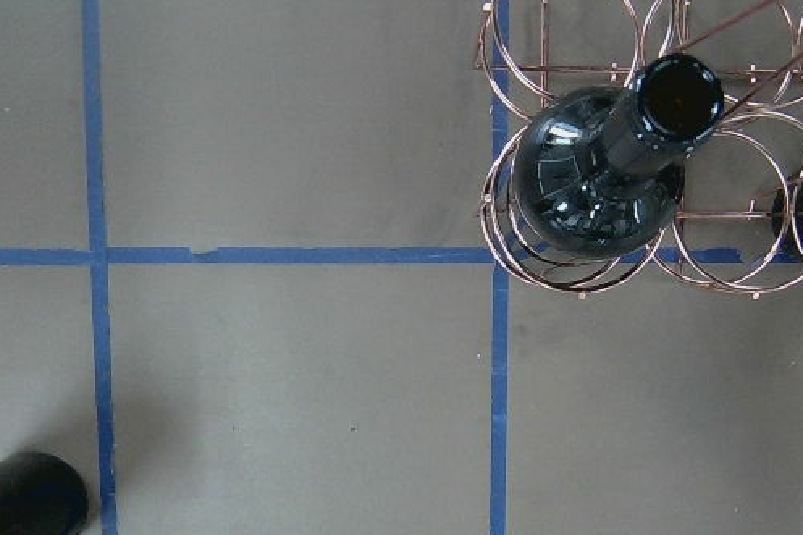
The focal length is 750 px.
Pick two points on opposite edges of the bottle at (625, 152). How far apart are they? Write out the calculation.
True size ≈ 6.4 cm
Edges: (541, 113), (684, 180)
Size in pixels = sqrt((684 - 541)^2 + (180 - 113)^2) = 158 px
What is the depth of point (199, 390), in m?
0.46
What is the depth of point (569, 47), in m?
0.45
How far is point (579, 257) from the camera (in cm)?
32.1
